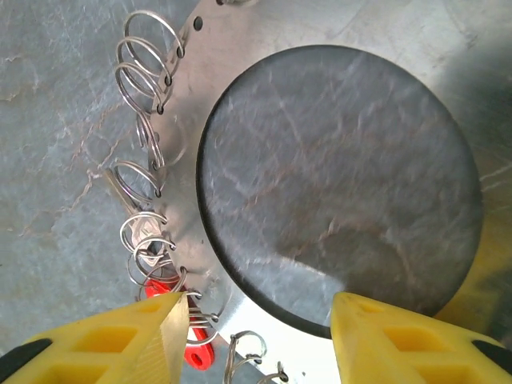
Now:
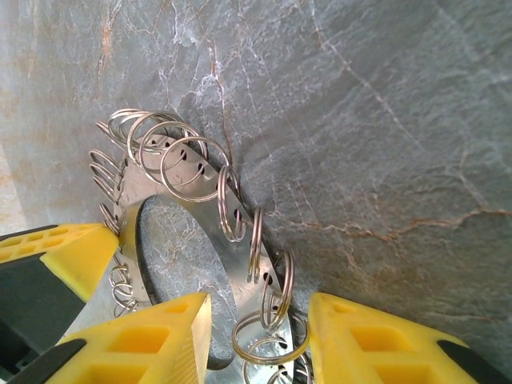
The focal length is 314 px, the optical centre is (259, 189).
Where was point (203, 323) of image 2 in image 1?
on the gripper
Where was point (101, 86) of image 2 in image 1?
out of view
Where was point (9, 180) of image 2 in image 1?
out of view
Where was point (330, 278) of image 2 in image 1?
moved
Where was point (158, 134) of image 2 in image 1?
out of view
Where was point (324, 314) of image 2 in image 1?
on the gripper
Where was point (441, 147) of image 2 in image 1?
out of view
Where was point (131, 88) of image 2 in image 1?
out of view
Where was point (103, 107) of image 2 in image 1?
out of view
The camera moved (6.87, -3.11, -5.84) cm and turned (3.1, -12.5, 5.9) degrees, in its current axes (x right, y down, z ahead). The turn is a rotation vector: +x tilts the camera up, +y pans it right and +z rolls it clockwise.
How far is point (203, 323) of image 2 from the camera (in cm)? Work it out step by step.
In image 1: it moves with the camera, so can't triangulate
Depth ≈ 8.3 cm
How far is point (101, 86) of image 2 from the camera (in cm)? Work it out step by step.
In image 1: out of view, so can't triangulate
Depth ≈ 16.6 cm
